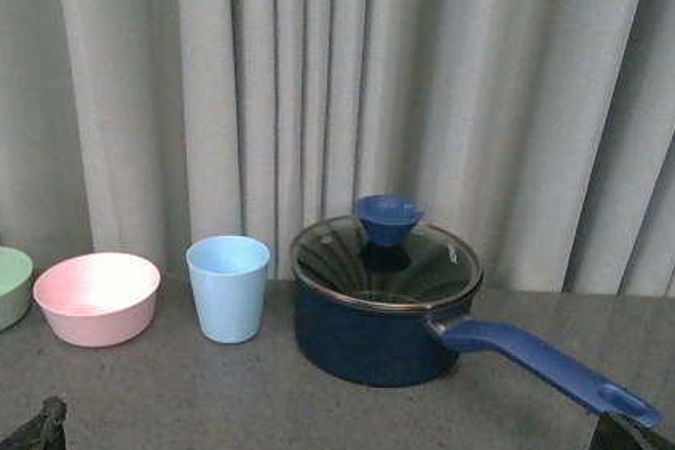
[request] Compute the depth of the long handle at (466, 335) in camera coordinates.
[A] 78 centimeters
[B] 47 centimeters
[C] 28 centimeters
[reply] B
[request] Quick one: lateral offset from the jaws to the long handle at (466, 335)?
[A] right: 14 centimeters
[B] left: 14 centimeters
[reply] A
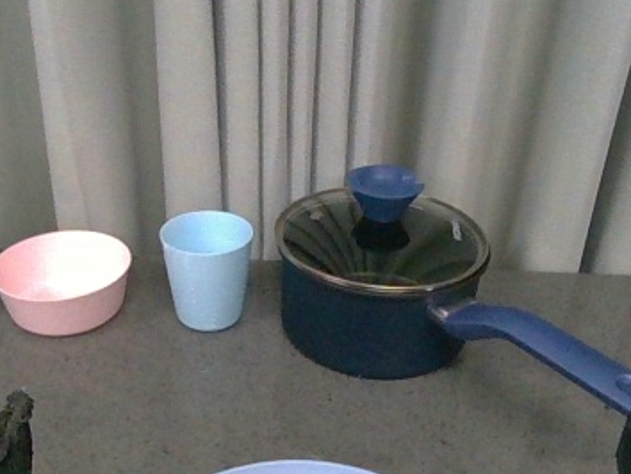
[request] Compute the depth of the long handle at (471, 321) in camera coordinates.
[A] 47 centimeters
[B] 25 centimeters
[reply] A
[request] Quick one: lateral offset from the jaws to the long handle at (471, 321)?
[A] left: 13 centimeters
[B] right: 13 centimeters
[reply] B
